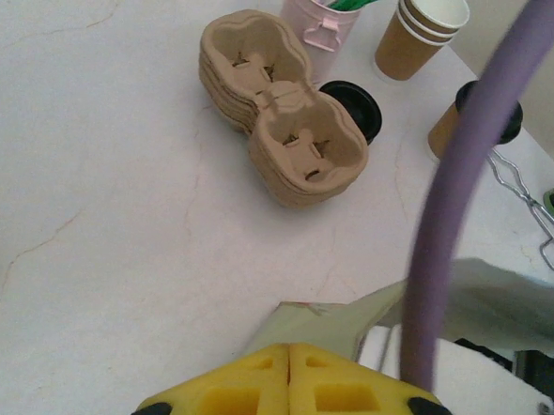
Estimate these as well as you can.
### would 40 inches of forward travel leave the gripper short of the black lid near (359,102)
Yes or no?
No.

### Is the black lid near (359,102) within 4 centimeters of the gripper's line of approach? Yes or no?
No.

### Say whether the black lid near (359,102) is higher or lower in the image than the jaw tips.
Higher.

